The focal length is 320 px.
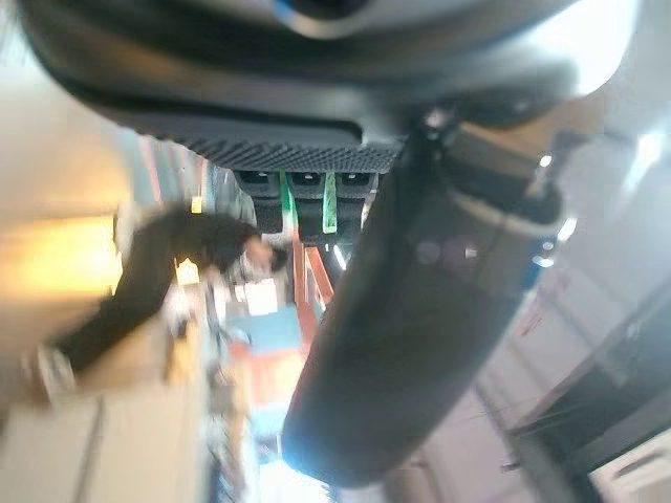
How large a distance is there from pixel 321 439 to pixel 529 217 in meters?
0.086

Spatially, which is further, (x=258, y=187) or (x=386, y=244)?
(x=258, y=187)

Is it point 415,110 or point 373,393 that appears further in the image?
point 373,393

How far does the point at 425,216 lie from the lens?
0.181 feet

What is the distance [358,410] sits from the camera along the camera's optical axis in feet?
0.290

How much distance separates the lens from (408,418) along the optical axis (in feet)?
0.263

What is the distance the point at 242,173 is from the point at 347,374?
7.4cm

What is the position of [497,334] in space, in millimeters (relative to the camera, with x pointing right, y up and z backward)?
(29, -14, -64)

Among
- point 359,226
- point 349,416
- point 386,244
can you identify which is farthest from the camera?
point 359,226

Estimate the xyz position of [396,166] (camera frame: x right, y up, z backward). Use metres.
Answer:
(0.009, 0.020, -0.062)

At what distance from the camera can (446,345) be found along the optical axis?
65 mm

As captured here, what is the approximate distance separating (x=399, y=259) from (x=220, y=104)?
1.58 inches

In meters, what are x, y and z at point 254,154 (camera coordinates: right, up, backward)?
(-0.023, 0.027, -0.076)

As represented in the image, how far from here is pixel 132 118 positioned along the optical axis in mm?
54

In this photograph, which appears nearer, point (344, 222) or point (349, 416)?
point (349, 416)

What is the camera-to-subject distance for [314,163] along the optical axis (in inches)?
3.23

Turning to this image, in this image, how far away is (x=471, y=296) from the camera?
0.191 feet

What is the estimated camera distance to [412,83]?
0.050 metres

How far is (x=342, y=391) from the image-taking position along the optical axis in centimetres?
8.6

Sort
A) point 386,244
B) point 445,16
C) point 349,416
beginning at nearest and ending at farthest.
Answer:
1. point 445,16
2. point 386,244
3. point 349,416

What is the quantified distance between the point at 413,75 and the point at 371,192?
0.201 ft

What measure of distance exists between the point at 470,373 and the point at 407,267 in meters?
0.030
